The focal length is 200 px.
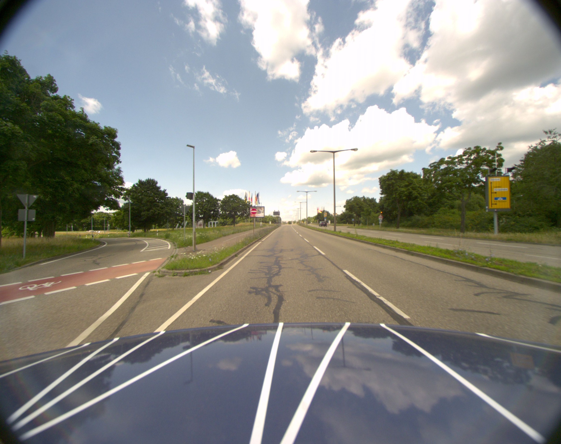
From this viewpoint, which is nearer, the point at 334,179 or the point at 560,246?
the point at 560,246

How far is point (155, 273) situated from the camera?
22.9 ft

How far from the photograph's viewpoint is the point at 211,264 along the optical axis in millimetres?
6925

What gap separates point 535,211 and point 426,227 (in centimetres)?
1353

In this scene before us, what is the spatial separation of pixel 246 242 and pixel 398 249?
27.9 feet

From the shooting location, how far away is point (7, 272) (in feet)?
27.2

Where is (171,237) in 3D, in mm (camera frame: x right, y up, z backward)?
(-12913, -1605, -23135)

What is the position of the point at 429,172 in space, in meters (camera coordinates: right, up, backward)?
(16.89, 5.91, -22.51)

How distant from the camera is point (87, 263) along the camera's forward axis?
32.7 feet

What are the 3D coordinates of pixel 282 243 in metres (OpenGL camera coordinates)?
(0.06, -1.48, -15.05)

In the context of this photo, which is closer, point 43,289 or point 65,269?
point 43,289

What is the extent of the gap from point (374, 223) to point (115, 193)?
60507 millimetres

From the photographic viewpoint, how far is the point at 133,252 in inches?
534

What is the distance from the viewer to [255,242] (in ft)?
51.9

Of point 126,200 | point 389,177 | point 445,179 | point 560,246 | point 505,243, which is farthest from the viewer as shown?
point 126,200

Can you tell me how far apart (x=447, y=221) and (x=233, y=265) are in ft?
116

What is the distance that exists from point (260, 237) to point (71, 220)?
1088 inches

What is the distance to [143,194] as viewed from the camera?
50.4 m

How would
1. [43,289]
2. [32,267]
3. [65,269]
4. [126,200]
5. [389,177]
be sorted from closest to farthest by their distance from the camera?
[43,289], [65,269], [32,267], [389,177], [126,200]

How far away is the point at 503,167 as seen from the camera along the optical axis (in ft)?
61.3

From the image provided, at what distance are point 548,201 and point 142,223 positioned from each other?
7116 centimetres

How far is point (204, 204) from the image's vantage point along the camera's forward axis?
68883 millimetres

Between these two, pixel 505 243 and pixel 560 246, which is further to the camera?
pixel 505 243
